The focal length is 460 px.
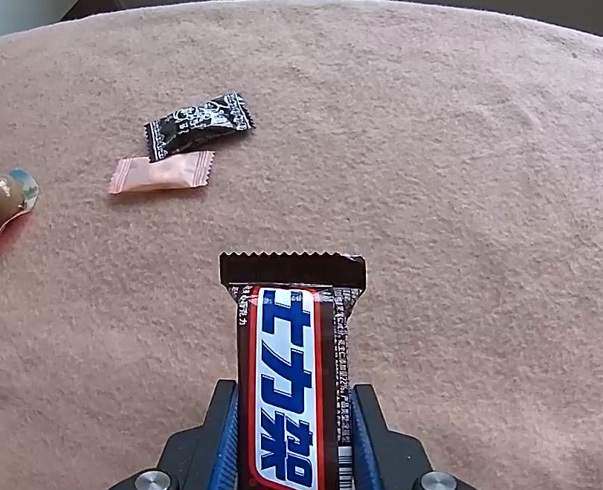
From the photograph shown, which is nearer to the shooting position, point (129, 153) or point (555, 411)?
point (555, 411)

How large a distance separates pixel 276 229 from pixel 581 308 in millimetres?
121

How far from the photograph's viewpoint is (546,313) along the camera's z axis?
0.482 ft

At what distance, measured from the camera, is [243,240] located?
17.7 centimetres

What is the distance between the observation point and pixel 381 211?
0.578 feet

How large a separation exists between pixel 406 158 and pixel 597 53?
0.509ft

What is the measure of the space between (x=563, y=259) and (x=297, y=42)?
0.174 meters

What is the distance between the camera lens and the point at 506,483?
11.8 centimetres

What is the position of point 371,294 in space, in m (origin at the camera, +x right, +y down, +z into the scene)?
(0.025, 0.017, 0.160)

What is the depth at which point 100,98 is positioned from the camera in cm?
23.7

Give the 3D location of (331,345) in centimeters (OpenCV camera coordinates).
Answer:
(0.7, 2.4, 11.0)

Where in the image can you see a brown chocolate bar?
[294, 390]

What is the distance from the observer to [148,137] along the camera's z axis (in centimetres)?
20.8

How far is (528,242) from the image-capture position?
0.530ft

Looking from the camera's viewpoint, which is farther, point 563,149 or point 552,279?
point 563,149

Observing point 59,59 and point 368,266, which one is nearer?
point 368,266

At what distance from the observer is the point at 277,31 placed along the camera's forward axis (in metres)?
0.243

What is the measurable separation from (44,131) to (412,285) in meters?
0.218
